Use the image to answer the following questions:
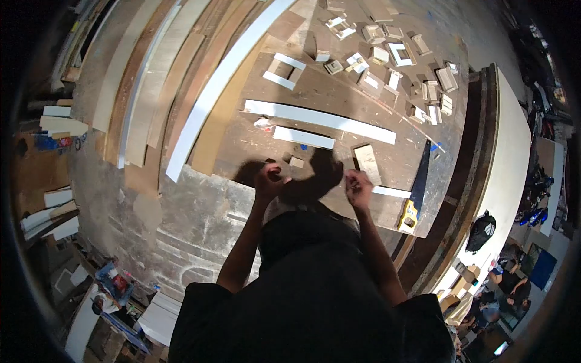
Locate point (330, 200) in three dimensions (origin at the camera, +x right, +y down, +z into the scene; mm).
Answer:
(126, 69, 655)

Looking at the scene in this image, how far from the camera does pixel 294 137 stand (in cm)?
61.0

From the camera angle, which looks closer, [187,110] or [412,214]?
[187,110]

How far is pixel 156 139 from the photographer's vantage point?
52.7 cm

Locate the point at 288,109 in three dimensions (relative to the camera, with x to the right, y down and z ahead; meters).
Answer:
(-0.019, -0.239, 0.595)

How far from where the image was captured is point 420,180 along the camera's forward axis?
2.120 ft

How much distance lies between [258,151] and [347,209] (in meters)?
0.384

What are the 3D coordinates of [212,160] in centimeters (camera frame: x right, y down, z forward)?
(-29.0, -7.0, 61.3)

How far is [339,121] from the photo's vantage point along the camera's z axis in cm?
60.7

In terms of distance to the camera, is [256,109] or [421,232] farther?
[421,232]

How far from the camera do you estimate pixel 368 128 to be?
1.993ft

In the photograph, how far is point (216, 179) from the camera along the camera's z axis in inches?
52.19

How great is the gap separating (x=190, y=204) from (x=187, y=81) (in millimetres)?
1099

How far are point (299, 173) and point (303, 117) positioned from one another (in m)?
0.190

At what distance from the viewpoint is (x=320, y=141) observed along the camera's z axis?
0.613 metres

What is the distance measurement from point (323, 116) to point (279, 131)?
15.8 centimetres

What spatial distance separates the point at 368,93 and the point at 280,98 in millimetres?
312

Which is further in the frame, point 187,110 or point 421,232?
point 421,232

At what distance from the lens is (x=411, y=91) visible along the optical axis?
584mm

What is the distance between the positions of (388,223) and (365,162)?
0.280 m

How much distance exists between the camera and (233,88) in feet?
1.835
